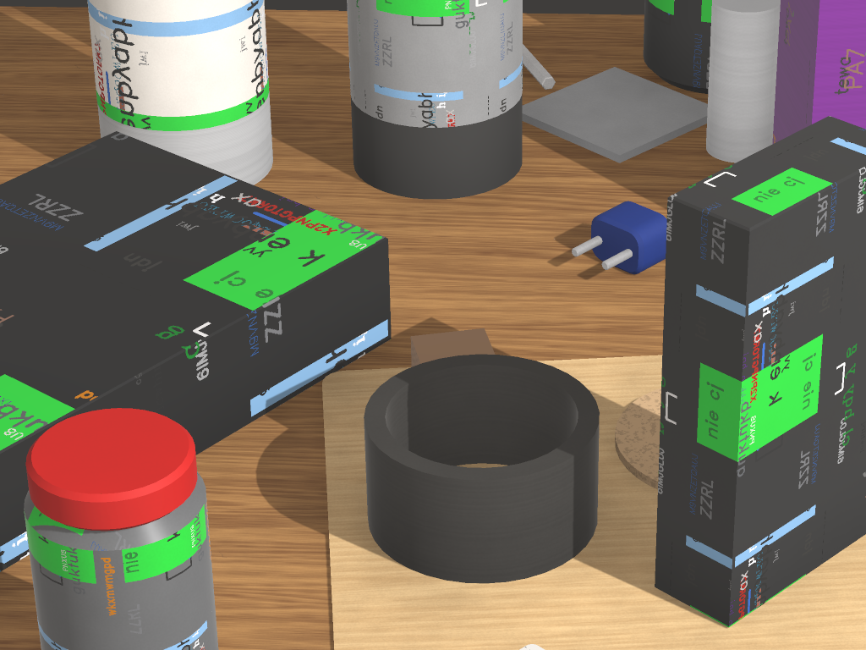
**Question:** Depth of the jar at x=119, y=535 from the viewer?
[A] 820mm
[B] 1522mm
**Answer:** [A] 820mm

**Question:** Depth of the box at x=764, y=372 from the viewer?
[A] 2314mm
[B] 867mm
[C] 1416mm
[D] 531mm
**Answer:** [B] 867mm

**Question:** Depth of the tile at x=616, y=114 from the viewer?
[A] 2639mm
[B] 1299mm
[C] 639mm
**Answer:** [B] 1299mm

**Question:** Depth of the spot at pixel x=298, y=96 from the viewer?
[A] 2650mm
[B] 5249mm
[C] 1338mm
**Answer:** [C] 1338mm

**Question:** Depth of the spot at pixel x=479, y=425 from the viewer?
[A] 1005mm
[B] 689mm
**Answer:** [A] 1005mm

**Question:** Depth of the spot at pixel x=763, y=451 from the viewer?
[A] 2266mm
[B] 3624mm
[C] 886mm
[D] 1417mm
**Answer:** [C] 886mm

**Question:** Report the depth value at the spot at pixel x=415, y=555.
[A] 455mm
[B] 945mm
**Answer:** [B] 945mm

